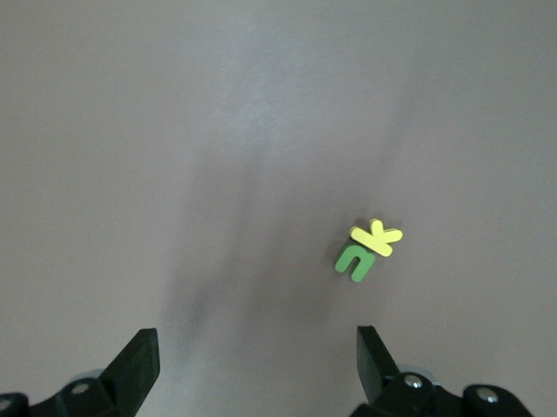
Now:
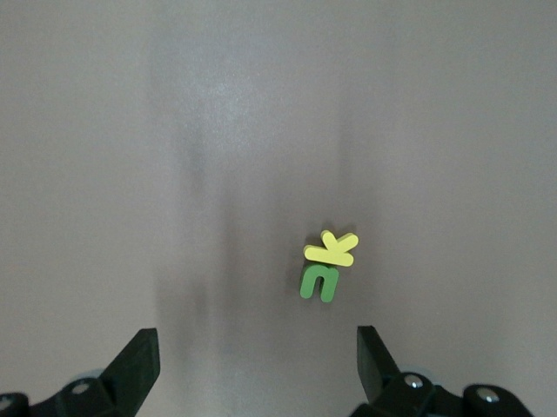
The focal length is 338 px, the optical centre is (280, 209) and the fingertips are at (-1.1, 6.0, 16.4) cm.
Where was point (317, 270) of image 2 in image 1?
[356, 250]
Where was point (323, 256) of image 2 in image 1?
[366, 240]
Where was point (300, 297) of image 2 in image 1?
[333, 270]
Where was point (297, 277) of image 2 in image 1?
[336, 251]
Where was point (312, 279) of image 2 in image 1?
[349, 257]
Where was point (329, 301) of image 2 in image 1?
[358, 281]
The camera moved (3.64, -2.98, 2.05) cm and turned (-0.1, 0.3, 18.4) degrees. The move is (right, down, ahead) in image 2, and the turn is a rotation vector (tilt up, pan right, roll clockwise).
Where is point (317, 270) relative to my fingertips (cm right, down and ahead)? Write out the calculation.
Same point in image 1: (356, 250)
Lens distortion: small
Without the rotation = (356, 250) rotated by (0.1, -0.3, -18.4) degrees = (363, 224)
Disparity in x = 363 - 317 = 46 px
Pixels from centre = 363 - 280 = 83 px
Depth = (focal length × move right - pixels from centre × move ahead) / disparity = (338 × 3.64 - 83 × 2.05) / 46 = (1230.32 - 170.15) / 46 = 1060.17 / 46 = 23.0 cm
Right of the camera = (x - centre x) × depth / focal length = (317 - 280) × 23.0 / 338 = 2.5 cm
Down from the camera = (y - centre y) × depth / focal length = (270 - 209) × 23.0 / 338 = 4.2 cm
From the fingertips = (right, down, depth) - fingertips = (2.5, 4.2, 23.0) - (-1.1, 6.0, 16.4) = (3.6, -1.8, 6.6) cm
Would closing now pinch that exact spot? no
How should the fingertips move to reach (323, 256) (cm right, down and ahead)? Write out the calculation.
Same point in image 1: (366, 240)
Lens distortion: small
Without the rotation = (366, 240) rotated by (0.1, -0.3, -18.4) degrees = (369, 211)
Disparity in x = 369 - 323 = 46 px
Pixels from centre = 369 - 280 = 89 px
Depth = (focal length × move right - pixels from centre × move ahead) / disparity = (338 × 3.64 - 89 × 2.05) / 46 = (1230.32 - 182.45) / 46 = 1047.87 / 46 = 22.8 cm
Right of the camera = (x - centre x) × depth / focal length = (323 - 280) × 22.8 / 338 = 2.9 cm
Down from the camera = (y - centre y) × depth / focal length = (256 - 209) × 22.8 / 338 = 3.2 cm
From the fingertips = (right, down, depth) - fingertips = (2.9, 3.2, 22.8) - (-1.1, 6.0, 16.4) = (4.0, -2.8, 6.4) cm
Would closing now pinch that exact spot? no
